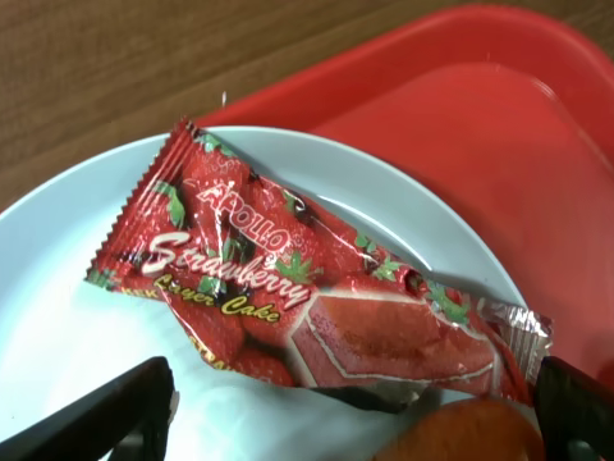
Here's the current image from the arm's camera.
**In which direction and by how much should the end effector translate sideways to align with the plate at pixel (47,334)? (in mm)**
left 96 mm

**In which direction and by how much should the end effector translate sideways to align with the wrapper at pixel (303,309)? (in mm)**
left 13 mm

**In which direction and by how much should the end effector translate sideways to align with the red tray at pixel (480,96)? (in mm)**
right 47 mm

